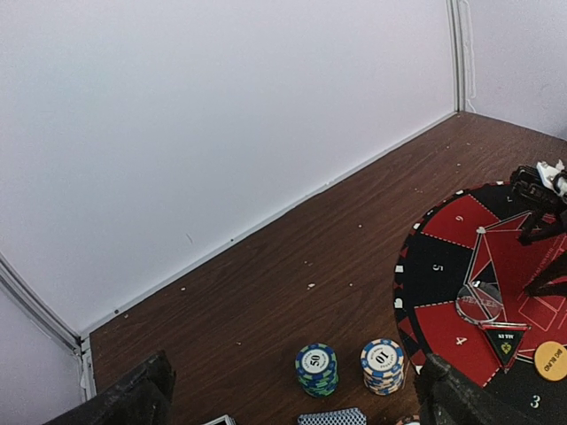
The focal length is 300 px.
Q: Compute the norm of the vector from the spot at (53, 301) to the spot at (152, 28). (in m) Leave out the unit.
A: 0.482
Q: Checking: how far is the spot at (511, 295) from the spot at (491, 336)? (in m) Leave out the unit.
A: 0.071
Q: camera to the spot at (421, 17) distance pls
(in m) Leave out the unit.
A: 0.599
